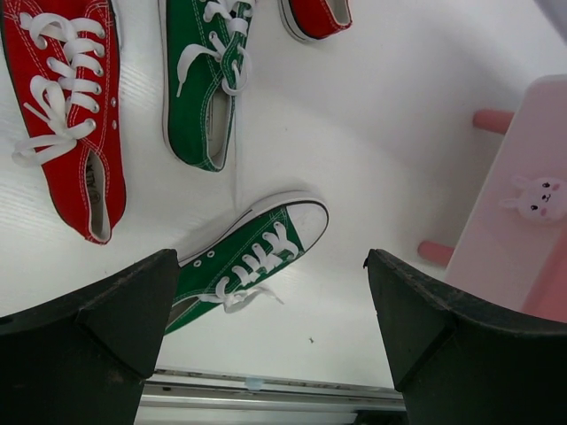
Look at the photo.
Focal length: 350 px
Does pixel (96, 65) or pixel (489, 181) sit farther from the camera? Pixel (489, 181)
I need the actual distance from pixel (489, 181) to pixel (34, 23), not the on-screen one. Use cm. About 52.8 cm
Could you estimate how far pixel (210, 266) is from the camera? Use cm. About 37.6 cm
pixel (279, 228) vs pixel (34, 23), which is further away Pixel (279, 228)
How far apart are pixel (210, 266) and pixel (279, 228) in real space, point to point? Use cm. About 8.7 cm
Could you check which is nearer to the camera, pixel (332, 351) or pixel (130, 227)? Pixel (130, 227)
How far from pixel (332, 351) is pixel (96, 65)? Use cm. About 50.7 cm
